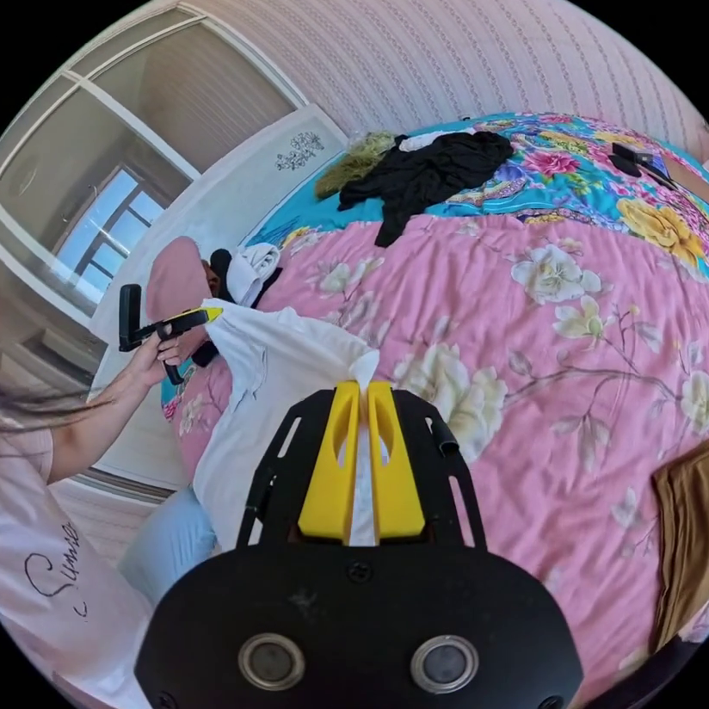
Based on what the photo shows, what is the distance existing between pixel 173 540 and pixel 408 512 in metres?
0.839

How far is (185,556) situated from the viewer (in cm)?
43.4

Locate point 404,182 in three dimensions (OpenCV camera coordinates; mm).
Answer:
(161, -577, 691)

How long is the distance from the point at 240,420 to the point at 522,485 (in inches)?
22.41

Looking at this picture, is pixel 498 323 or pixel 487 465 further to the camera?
pixel 498 323

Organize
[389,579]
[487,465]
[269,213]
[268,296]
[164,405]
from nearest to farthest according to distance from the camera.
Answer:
[389,579] → [487,465] → [268,296] → [164,405] → [269,213]

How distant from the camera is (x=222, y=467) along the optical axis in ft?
1.595

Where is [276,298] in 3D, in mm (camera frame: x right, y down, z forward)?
(-245, -180, 734)

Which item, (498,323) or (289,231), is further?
(289,231)

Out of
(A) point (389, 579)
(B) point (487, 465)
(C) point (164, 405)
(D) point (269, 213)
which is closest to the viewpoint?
(A) point (389, 579)

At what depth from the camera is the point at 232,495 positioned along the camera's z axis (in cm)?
42.8

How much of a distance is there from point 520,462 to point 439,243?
42.7 cm

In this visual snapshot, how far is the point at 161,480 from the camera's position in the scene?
1.457 metres

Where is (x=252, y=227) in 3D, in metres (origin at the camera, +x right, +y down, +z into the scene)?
(-0.654, -0.829, 1.380)

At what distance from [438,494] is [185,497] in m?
0.876

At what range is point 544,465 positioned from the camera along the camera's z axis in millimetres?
203

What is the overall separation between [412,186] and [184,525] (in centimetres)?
125.0

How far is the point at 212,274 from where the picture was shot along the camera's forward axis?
70.5 cm

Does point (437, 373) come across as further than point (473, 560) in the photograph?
Yes

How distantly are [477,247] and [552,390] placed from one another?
0.301 m

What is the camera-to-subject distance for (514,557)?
0.540ft

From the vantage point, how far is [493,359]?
307mm

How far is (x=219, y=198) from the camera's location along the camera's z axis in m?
1.201
